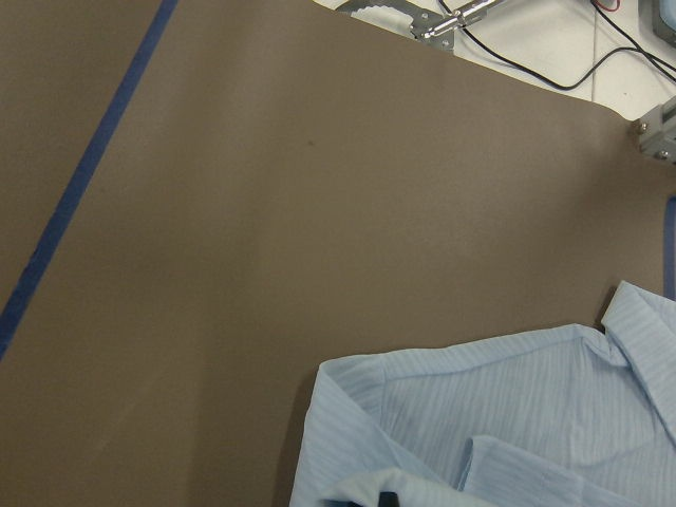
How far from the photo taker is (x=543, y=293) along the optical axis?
328mm

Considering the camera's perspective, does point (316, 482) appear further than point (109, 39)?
No

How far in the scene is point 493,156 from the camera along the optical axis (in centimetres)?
35.6

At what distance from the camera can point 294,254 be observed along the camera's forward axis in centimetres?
29.7

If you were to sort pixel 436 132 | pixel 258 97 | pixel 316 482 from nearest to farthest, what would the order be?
1. pixel 316 482
2. pixel 258 97
3. pixel 436 132

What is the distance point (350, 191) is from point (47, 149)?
0.180 meters

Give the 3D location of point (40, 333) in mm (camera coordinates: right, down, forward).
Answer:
(-152, 39, 251)

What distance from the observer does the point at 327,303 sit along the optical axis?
0.291 m

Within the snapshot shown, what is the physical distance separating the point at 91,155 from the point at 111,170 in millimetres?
15

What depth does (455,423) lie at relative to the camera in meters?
0.284

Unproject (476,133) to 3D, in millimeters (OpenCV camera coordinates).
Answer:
(101, -90, 359)

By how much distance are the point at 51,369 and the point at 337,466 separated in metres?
0.154

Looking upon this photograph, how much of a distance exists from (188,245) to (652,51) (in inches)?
24.28

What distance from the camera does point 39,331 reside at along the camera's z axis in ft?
0.824

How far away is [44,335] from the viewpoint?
25.1 cm

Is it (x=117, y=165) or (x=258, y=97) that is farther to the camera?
(x=258, y=97)

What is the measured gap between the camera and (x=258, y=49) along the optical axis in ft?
1.114

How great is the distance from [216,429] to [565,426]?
20.7 cm

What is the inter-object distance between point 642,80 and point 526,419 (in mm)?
483

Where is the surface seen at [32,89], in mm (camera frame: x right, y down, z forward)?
(-183, -100, 292)

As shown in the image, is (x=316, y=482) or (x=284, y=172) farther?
(x=284, y=172)

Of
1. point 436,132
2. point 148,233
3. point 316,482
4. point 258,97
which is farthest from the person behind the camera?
point 436,132

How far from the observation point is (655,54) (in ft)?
1.961
